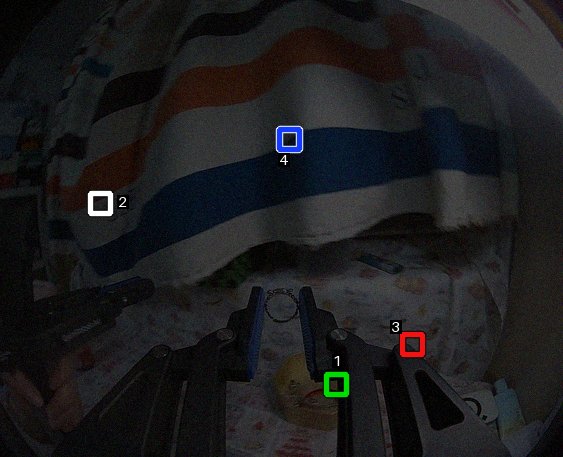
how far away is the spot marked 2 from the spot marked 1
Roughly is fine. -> Around 455 millimeters
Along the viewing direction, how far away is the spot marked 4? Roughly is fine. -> Around 207 millimeters
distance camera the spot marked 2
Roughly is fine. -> Around 264 millimeters
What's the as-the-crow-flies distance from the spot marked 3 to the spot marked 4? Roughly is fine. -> Around 312 millimeters
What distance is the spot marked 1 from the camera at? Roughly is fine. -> Around 235 millimeters
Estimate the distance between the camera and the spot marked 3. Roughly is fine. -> Around 239 millimeters
